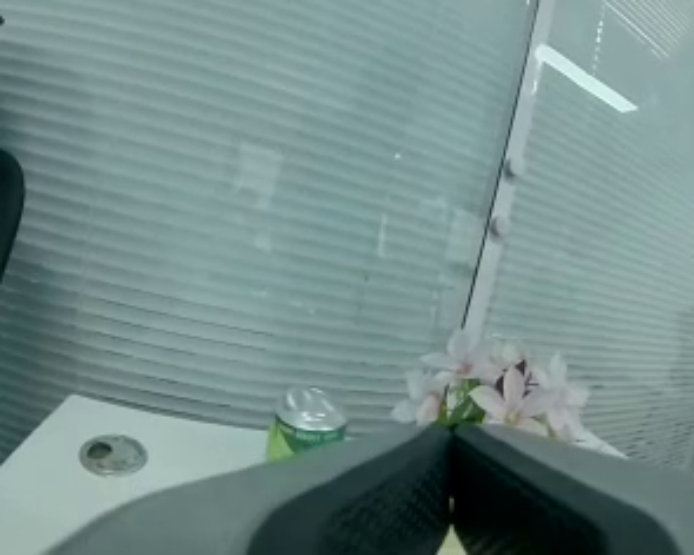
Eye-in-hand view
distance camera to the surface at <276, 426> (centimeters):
29
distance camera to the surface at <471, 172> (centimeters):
49
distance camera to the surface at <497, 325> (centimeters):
53
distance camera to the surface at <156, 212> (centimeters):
44
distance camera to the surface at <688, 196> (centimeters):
57
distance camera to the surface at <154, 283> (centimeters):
46
